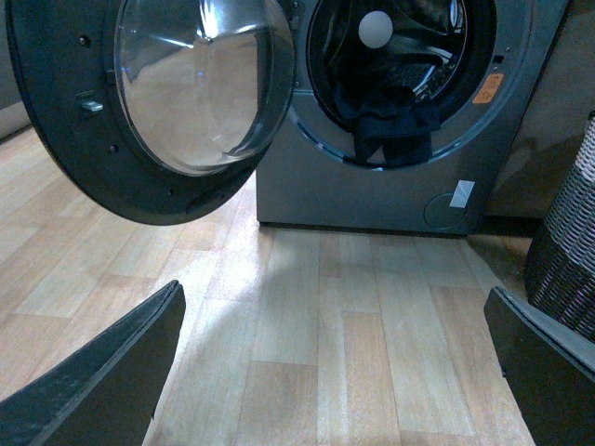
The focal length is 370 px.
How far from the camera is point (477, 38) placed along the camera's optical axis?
76.2 centimetres

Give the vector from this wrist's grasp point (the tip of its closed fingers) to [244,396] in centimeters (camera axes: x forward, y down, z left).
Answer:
(53.7, 27.2, 10.2)

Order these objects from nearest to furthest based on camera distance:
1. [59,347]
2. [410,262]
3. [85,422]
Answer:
[85,422] < [59,347] < [410,262]

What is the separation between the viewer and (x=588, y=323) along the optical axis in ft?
2.389

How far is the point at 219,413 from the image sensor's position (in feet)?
1.998

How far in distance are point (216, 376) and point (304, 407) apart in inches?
6.59

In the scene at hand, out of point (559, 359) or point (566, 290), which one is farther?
point (566, 290)

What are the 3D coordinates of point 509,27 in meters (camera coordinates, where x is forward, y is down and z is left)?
(0.724, -0.396, -0.419)

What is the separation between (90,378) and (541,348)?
0.091 m

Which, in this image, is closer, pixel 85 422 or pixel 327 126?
pixel 85 422

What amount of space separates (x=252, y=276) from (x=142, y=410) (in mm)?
824

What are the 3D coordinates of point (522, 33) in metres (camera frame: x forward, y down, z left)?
(0.731, -0.387, -0.449)

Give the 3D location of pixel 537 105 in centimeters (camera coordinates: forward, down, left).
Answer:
(84.4, -28.3, -55.3)

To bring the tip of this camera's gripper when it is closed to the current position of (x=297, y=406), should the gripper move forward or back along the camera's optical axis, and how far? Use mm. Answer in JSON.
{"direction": "forward", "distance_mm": 528}

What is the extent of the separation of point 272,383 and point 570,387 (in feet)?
2.125

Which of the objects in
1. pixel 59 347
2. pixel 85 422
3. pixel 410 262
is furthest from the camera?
pixel 410 262

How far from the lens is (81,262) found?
90.5 cm

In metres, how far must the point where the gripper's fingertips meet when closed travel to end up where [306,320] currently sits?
0.716

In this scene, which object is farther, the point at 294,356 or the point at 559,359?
the point at 294,356

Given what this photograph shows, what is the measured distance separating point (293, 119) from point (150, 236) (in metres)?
0.498

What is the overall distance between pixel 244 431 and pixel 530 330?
23.81 inches

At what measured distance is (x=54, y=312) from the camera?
0.766 metres

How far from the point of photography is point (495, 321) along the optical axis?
0.317 ft

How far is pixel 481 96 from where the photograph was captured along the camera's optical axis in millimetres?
812

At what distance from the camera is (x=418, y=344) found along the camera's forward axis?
2.483 feet

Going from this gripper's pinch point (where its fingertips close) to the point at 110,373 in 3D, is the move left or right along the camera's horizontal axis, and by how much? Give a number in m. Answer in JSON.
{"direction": "left", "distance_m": 0.045}

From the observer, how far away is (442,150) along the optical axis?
89.4 centimetres
